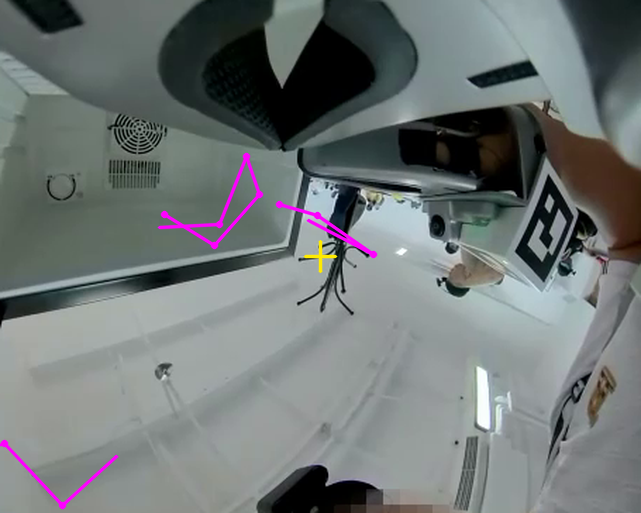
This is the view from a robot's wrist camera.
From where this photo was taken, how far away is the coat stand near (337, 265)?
Close to 4 ft.

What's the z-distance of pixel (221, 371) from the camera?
Estimated at 8 ft.

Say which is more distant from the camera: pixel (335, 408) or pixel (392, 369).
Pixel (392, 369) sits farther back.

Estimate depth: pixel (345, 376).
It's roughly 9 ft from the lens.

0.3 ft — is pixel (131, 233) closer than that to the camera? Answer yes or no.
no

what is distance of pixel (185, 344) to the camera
Its depth is about 8 ft.

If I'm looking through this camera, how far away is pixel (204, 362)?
About 8 ft.

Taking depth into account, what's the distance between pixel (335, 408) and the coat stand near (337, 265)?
roughly 7 ft

